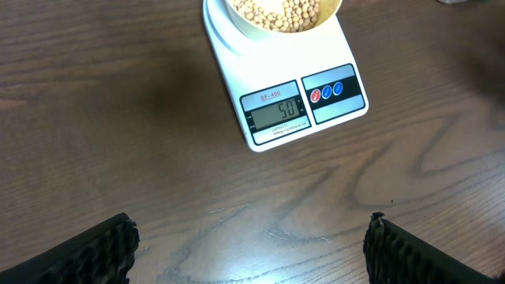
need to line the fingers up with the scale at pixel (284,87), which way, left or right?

Right, that's it.

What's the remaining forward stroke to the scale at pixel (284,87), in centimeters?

Looks like 20.6 cm.

